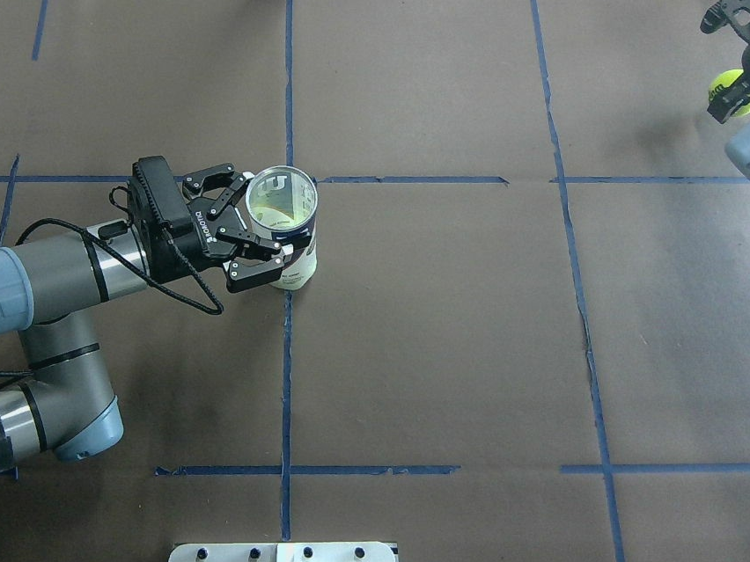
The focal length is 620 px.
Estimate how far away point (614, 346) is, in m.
0.815
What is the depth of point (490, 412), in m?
0.785
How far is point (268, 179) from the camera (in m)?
0.692
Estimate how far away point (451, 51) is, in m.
0.981
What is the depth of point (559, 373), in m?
0.796
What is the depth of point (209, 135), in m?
0.927
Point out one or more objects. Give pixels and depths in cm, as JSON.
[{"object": "white tennis ball can", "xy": [283, 200], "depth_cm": 74.0}]
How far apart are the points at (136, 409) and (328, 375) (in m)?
0.250
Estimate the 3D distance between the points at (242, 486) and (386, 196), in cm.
43.8
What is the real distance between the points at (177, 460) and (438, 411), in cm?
33.4
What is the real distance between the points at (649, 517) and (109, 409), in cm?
64.5
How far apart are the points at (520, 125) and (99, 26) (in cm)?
67.9
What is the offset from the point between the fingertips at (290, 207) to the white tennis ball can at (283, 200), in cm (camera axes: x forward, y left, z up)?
5.4, 1.1, 1.1
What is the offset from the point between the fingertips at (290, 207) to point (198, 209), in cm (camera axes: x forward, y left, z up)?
-3.8, 9.6, -0.6
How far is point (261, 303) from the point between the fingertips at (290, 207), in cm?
19.2
